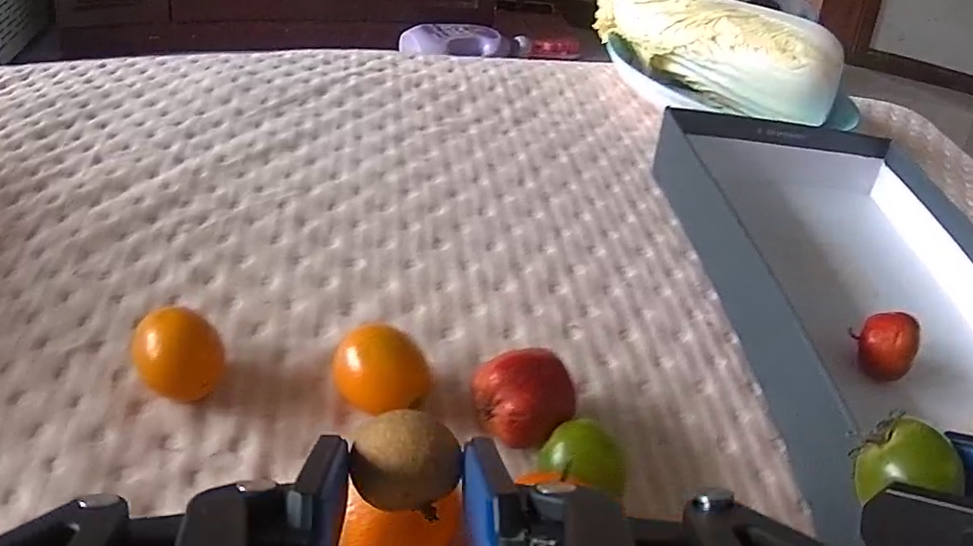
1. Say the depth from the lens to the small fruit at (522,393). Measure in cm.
around 22.9 centimeters
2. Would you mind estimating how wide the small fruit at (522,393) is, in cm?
around 3.4 centimeters
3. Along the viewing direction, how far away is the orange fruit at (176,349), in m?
around 0.238 meters
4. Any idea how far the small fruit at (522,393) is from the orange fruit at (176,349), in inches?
around 4.6 inches
